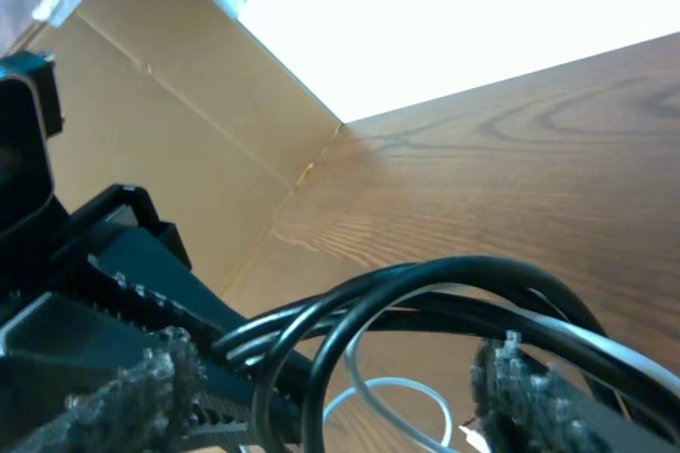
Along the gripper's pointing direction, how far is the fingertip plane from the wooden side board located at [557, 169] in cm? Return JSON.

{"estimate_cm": 34.7}

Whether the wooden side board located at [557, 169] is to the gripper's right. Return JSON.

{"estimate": true}

